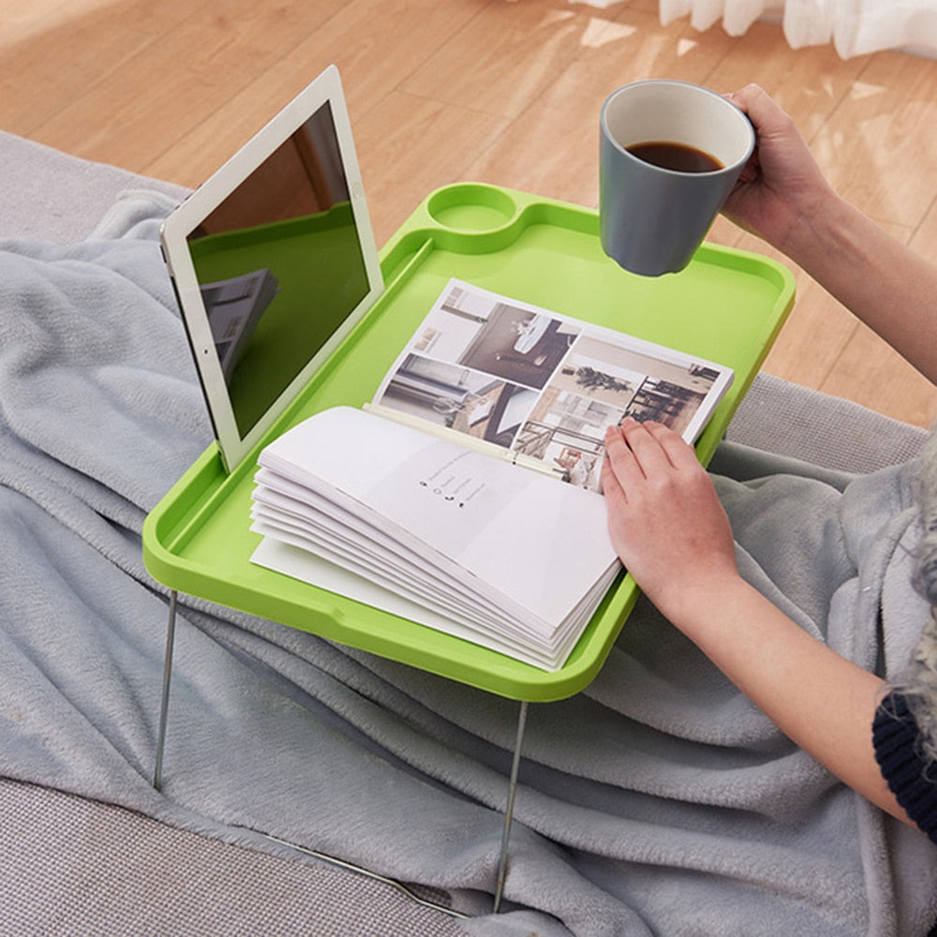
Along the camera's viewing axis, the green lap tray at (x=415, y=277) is 133 cm out.
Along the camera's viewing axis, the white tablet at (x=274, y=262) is 118 cm out.
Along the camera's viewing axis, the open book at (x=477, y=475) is 113 cm out.
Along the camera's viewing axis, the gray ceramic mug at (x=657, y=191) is 110 cm out.
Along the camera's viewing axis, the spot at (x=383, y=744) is 123 cm out.
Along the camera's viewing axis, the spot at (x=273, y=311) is 118 cm out.
